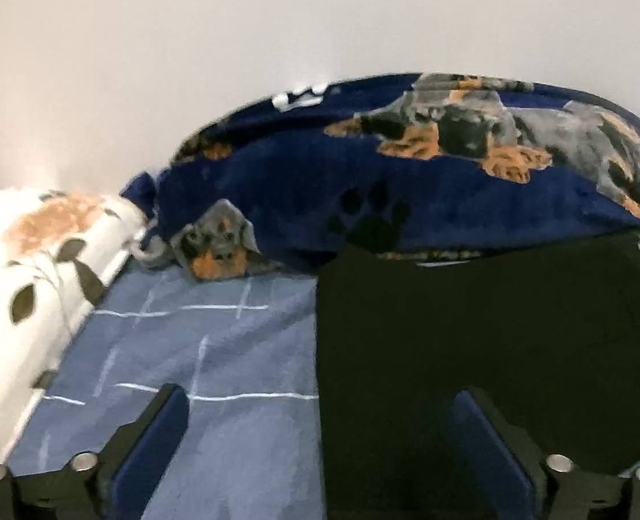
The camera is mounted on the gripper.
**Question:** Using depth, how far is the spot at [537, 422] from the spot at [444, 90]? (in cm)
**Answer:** The distance is about 36.7 cm.

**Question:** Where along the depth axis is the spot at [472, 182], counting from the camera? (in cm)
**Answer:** Roughly 29.6 cm.

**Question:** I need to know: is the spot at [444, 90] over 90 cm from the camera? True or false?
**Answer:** False

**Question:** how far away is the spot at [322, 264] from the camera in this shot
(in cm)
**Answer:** 33.7 cm.

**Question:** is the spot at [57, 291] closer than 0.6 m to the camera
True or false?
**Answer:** True

